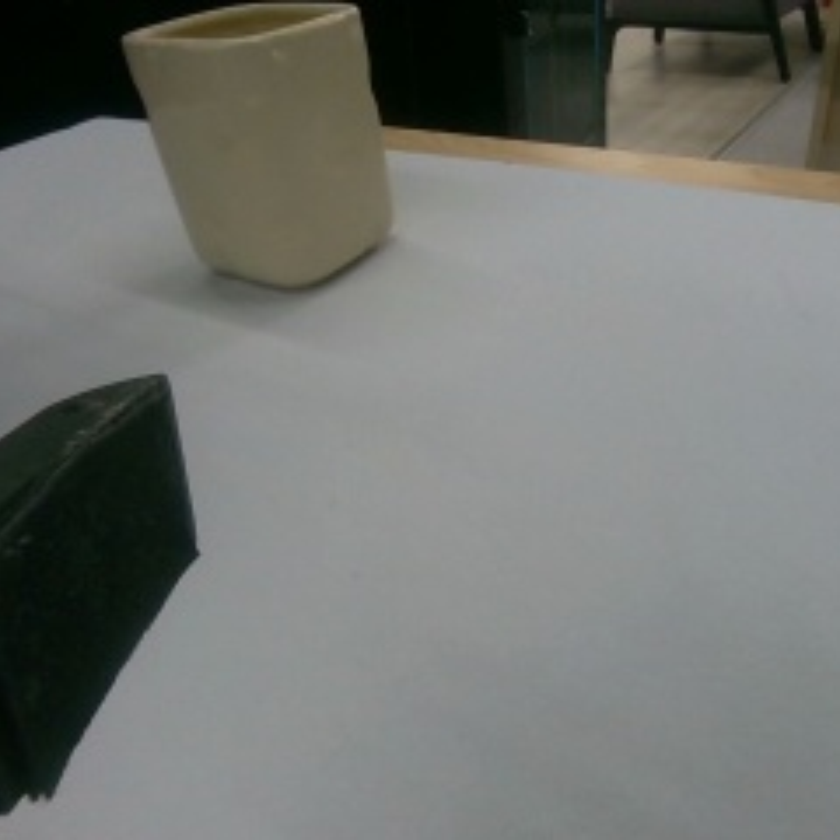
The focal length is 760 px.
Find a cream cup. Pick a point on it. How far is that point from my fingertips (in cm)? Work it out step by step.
Where the fingertips would meet: pixel (570, 464), depth ≈ 11.2 cm
Cream cup: pixel (264, 141), depth ≈ 30.6 cm
Ahead = object depth - fingertip depth = 30.6 - 11.2 = 19.4 cm
Right of the fingertips ≈ -10.8 cm
Down from the fingertips ≈ -11.9 cm
Total distance = √(ahead² + right² + down²) = √(19.4² + (-10.8)² + (-11.9)²) = 25.2 cm
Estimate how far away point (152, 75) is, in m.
0.310
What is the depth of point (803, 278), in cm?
32.8
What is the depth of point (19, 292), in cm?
38.2
